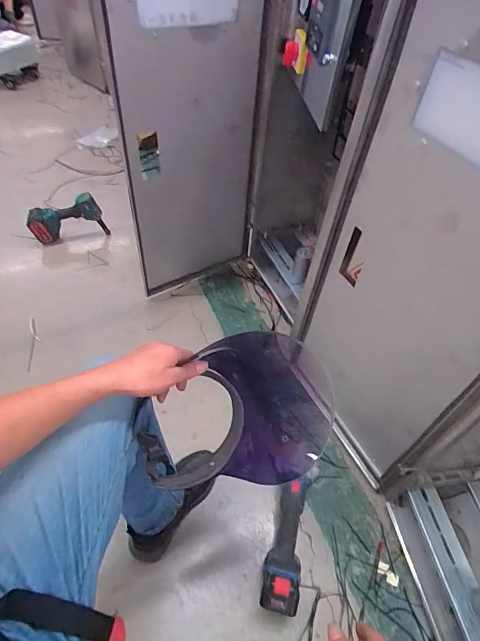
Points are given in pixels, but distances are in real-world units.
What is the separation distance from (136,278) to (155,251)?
1.337 feet

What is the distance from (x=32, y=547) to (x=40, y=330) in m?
0.98

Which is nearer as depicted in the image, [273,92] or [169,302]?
[273,92]

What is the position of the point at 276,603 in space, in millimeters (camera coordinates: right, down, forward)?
(71, 544, 782)

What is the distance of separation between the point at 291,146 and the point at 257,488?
1087 mm

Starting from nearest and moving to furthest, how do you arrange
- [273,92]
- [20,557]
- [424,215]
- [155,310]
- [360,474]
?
1. [20,557]
2. [424,215]
3. [360,474]
4. [273,92]
5. [155,310]

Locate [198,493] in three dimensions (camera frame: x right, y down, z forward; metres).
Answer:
(-0.099, 0.419, 0.982)

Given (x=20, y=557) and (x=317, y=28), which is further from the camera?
(x=317, y=28)

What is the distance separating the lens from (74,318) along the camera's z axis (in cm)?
140.2

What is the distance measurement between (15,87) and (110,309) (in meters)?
1.80

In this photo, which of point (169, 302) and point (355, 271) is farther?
point (169, 302)

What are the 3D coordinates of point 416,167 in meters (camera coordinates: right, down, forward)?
(0.296, -0.256, 0.680)

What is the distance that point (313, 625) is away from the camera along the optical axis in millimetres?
843

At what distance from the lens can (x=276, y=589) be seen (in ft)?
2.61

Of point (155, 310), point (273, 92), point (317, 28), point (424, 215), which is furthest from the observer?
point (155, 310)

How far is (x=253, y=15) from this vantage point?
0.94 metres

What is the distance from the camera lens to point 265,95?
120.6 centimetres

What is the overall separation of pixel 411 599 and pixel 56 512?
2.595ft

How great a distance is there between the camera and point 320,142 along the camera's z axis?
4.386 feet

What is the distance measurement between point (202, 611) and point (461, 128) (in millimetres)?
1036

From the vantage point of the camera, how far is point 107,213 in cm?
186.0

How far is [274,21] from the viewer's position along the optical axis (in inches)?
40.47

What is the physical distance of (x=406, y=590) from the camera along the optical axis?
896 mm
